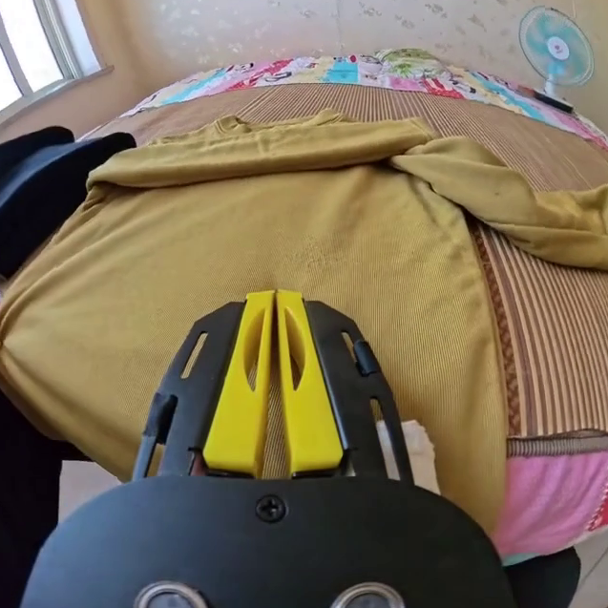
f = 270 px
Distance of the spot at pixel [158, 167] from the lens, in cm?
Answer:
28.8 centimeters
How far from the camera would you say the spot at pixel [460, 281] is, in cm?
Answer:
18.7 centimeters
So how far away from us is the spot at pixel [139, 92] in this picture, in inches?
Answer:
50.4 inches
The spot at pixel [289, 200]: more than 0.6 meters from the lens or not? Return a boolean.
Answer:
False
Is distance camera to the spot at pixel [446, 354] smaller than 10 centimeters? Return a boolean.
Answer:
False
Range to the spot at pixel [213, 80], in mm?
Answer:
981 millimeters
